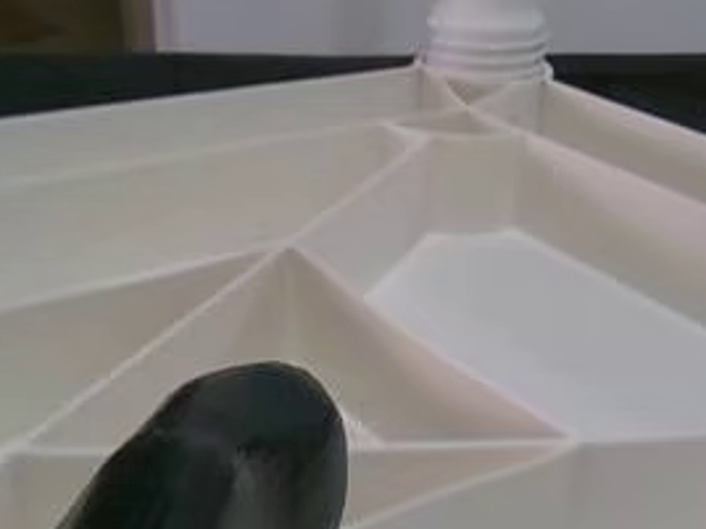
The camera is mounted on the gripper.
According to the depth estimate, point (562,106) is 350 mm from the camera.
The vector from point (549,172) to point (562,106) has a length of 24 mm.
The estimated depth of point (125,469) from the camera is 74 mm.
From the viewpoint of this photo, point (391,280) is 320 mm away.
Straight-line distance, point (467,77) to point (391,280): 71 mm.
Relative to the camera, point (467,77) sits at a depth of 343 mm.
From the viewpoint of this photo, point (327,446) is 97 mm away.
